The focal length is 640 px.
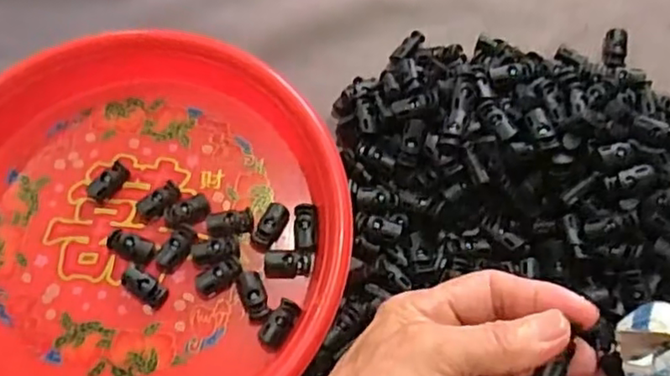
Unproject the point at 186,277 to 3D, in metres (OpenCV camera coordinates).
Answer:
(-0.087, 0.052, 0.372)

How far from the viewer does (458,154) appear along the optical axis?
1.170 ft

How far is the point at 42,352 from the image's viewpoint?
35.7cm

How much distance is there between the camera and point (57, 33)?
43.2cm

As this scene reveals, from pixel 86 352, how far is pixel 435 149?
0.227 metres

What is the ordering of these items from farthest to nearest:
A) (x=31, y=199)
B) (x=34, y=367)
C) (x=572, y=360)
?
(x=31, y=199) > (x=34, y=367) > (x=572, y=360)

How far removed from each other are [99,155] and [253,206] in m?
0.107

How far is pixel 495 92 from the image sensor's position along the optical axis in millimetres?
380

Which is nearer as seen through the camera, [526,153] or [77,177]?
[526,153]

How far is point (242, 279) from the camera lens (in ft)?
1.197

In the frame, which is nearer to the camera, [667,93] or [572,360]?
[572,360]

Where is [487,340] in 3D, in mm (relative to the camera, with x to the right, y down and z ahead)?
(55, 55, 230)

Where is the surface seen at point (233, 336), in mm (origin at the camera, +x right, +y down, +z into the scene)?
(-57, 84, 359)

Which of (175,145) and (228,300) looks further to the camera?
(175,145)

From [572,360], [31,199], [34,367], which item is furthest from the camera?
[31,199]

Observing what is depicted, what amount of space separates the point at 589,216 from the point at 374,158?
0.125m

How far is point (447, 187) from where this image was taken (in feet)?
1.192

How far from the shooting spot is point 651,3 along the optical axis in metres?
0.432

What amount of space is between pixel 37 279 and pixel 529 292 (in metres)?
0.281

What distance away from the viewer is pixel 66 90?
1.319 ft

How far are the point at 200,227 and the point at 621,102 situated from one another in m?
0.263

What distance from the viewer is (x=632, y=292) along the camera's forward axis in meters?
0.341

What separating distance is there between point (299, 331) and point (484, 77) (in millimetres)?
186
